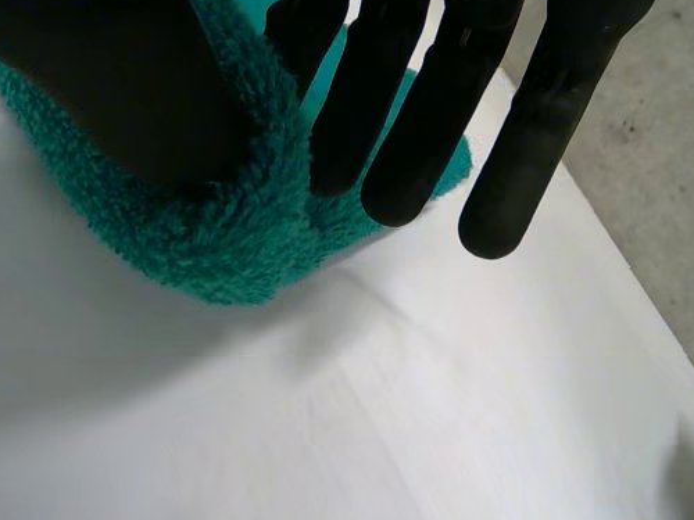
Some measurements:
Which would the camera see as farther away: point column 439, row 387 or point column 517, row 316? point column 517, row 316
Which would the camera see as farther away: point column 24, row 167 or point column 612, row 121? point column 612, row 121
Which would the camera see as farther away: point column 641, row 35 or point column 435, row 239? point column 641, row 35
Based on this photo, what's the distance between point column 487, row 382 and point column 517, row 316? 6.9 centimeters
